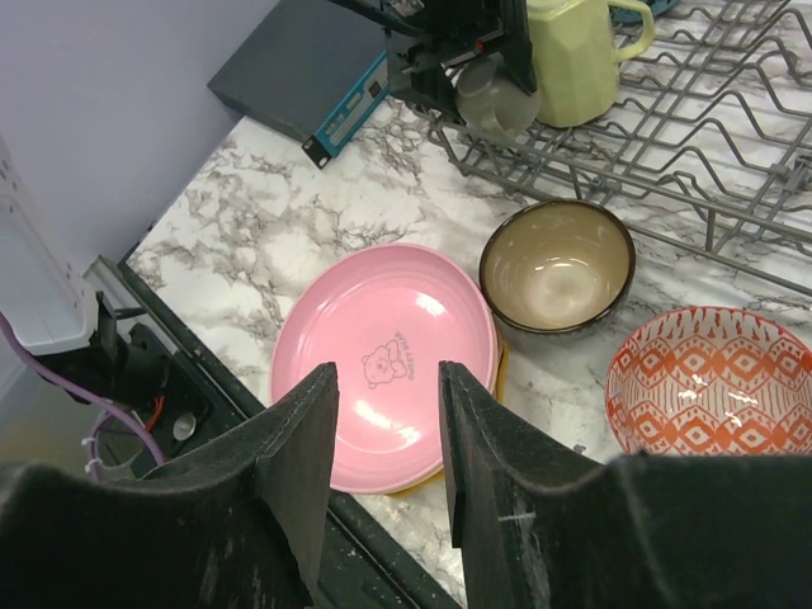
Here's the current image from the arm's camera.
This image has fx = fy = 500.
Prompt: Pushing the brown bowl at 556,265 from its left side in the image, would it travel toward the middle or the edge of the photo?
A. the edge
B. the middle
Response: A

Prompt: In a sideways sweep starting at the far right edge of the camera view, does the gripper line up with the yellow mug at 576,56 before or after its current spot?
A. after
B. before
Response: B

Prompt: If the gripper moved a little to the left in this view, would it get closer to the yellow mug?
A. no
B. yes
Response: A

